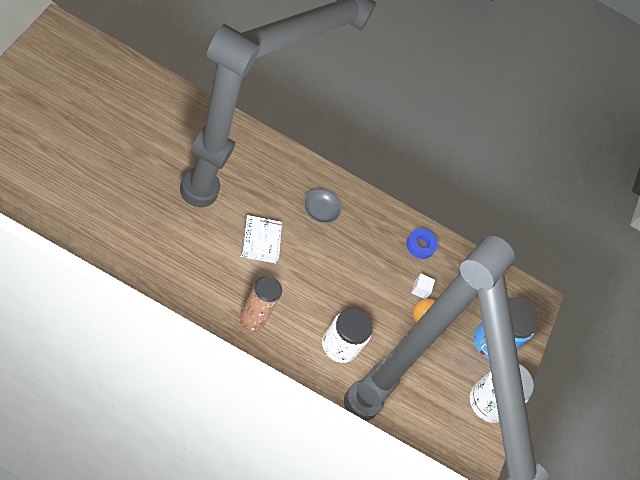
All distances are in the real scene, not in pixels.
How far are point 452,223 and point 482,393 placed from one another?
1.376m

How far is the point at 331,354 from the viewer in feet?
6.221

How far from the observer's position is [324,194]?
208.9 centimetres

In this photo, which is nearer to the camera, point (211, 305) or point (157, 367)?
point (157, 367)

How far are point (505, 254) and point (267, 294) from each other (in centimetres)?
53.9

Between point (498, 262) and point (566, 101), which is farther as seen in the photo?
point (566, 101)

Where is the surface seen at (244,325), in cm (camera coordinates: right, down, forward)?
(-14.5, 16.4, 188.6)

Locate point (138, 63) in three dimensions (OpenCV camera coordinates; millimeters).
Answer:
(-394, -383, 2136)

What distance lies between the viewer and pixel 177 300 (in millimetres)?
1882

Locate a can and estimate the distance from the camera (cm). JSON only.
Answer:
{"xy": [260, 303], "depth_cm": 179.7}

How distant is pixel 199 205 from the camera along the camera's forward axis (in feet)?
6.523

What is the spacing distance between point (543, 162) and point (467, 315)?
1.560 m

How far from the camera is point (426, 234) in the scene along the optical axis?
6.900ft

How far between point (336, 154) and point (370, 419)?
1.499m

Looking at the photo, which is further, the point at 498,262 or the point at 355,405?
the point at 355,405

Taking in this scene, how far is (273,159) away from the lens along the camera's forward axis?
2.111 m

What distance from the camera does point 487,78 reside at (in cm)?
360.1

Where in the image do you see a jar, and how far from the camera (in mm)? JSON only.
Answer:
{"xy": [347, 335], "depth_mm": 1836}

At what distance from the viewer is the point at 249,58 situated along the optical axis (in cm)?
151.6
